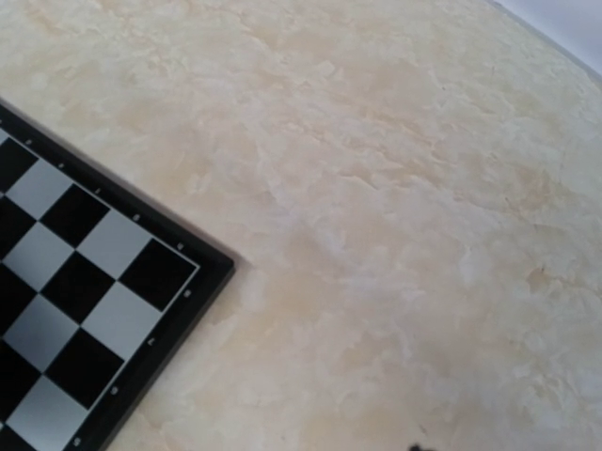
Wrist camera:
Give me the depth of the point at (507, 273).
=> Close to 30.0cm.
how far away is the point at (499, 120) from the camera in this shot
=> 36.0cm, roughly.
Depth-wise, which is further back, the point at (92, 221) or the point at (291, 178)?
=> The point at (291, 178) is more distant.
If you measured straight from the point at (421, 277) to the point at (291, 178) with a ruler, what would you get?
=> Best guess: 10.5cm.
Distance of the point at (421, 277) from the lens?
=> I'd estimate 29.2cm.
